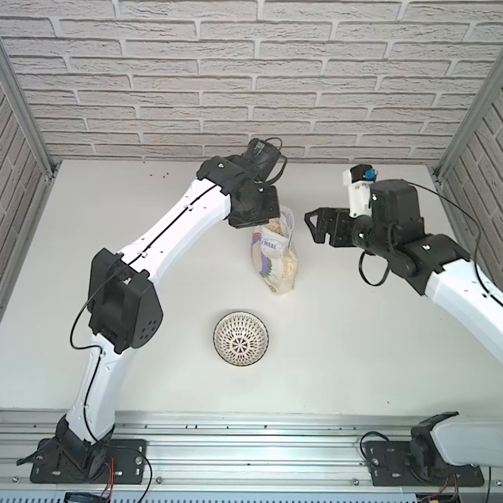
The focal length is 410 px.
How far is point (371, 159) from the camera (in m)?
1.24
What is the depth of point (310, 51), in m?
0.97
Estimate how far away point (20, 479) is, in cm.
73.5
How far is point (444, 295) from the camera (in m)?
0.54
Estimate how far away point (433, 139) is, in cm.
117.7
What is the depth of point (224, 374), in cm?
83.8
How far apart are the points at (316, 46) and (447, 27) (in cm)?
29.0
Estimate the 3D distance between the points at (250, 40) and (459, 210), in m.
0.78
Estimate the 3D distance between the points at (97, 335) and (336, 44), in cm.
81.0
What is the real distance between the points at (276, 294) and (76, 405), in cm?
48.8
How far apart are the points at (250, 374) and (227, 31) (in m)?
0.74
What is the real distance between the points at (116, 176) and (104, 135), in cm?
12.3
